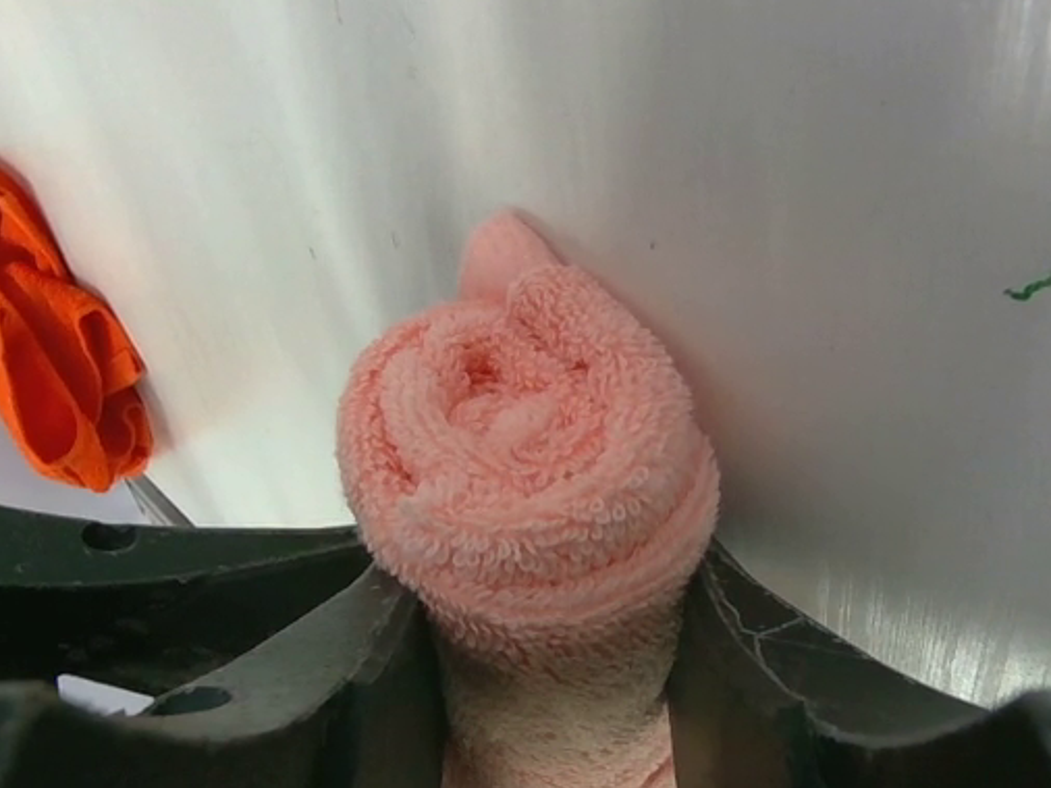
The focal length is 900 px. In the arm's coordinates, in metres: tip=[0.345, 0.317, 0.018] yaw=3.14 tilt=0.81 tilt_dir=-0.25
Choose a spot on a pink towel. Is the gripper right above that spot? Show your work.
Pink towel: pixel (526, 454)
Where the gripper would land: (629, 476)
Offset right in the image ≈ 0.010 m (measured in the arm's xy plane; from this camera angle, the point appears left of the landing spot)
Offset up in the image ≈ 0.032 m
Image right, in the arm's axes = (cos(yaw), sin(yaw)) = (cos(3.14), sin(3.14)) = (-1.000, 0.002)
Image up, in the arm's axes = (-sin(yaw), cos(yaw)) = (-0.002, -1.000)
Move = offset right * image right + offset up * image up = 0.010 * (-1.000, 0.002) + 0.032 * (-0.002, -1.000) = (-0.010, -0.032) m
Goal = tip + move = (0.345, 0.317) + (-0.010, -0.032) = (0.335, 0.285) m
Length of the move = sqrt((-0.010)^2 + (-0.032)^2) = 0.034 m
Lined up (within 0.02 m)? 0.034 >= 0.02, so no
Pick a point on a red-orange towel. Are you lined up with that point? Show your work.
Red-orange towel: pixel (57, 364)
Where the gripper would land: (629, 476)
Offset right in the image ≈ -0.371 m
Offset up in the image ≈ -0.164 m (measured in the arm's xy plane; from this camera angle, the point appears above the landing spot)
Image right, in the arm's axes = (cos(yaw), sin(yaw)) = (cos(3.14), sin(3.14)) = (-1.000, 0.002)
Image up, in the arm's axes = (-sin(yaw), cos(yaw)) = (-0.002, -1.000)
Move = offset right * image right + offset up * image up = -0.371 * (-1.000, 0.002) + (-0.164) * (-0.002, -1.000) = (0.371, 0.163) m
Goal = tip + move = (0.345, 0.317) + (0.371, 0.163) = (0.716, 0.480) m
Length of the move = sqrt(0.371^2 + 0.163^2) = 0.405 m
Lined up (within 0.02 m)? 0.405 >= 0.02, so no
